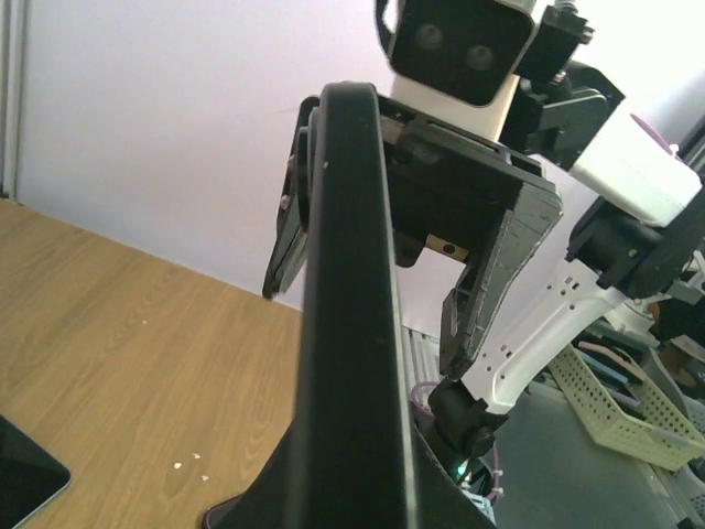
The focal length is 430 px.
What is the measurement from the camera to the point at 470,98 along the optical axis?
0.167 meters

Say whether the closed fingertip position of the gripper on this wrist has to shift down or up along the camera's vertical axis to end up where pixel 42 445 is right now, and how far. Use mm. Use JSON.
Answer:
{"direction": "down", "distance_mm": 137}

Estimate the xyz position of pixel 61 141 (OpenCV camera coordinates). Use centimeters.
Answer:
(-47.9, -21.1, 70.7)

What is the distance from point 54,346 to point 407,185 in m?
0.508

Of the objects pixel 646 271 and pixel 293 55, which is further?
pixel 293 55

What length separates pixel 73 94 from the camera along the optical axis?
0.671 metres

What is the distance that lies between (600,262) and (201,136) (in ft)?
1.966

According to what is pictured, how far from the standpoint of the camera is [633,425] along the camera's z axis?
0.756 metres

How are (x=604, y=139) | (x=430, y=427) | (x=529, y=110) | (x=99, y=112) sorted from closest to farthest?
(x=529, y=110) < (x=604, y=139) < (x=430, y=427) < (x=99, y=112)

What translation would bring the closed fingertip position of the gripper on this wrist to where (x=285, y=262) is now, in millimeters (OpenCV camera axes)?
(-22, -36, 49)

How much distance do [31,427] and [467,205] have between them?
18.63 inches

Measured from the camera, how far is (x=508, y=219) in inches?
6.37

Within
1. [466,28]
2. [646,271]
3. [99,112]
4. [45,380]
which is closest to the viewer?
[466,28]

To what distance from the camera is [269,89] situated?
66.1 centimetres

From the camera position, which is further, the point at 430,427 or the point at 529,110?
the point at 430,427

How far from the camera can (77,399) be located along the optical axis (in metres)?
0.465

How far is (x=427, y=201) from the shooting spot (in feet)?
0.630

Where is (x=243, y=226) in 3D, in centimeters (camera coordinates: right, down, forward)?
(-19.0, -7.6, 76.9)

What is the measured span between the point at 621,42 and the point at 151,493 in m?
0.821

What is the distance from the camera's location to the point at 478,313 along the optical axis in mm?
144

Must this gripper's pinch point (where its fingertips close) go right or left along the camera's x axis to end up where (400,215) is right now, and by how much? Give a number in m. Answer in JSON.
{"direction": "right", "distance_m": 0.022}

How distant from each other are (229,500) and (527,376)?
1.153 feet

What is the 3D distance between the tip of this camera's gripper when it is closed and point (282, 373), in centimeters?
55.6

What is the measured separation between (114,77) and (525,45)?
2.303 ft

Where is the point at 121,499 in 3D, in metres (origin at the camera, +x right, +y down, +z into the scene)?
(-0.216, 0.218, 0.403)

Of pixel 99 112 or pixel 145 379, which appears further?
pixel 99 112

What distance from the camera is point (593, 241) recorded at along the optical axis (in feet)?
1.483
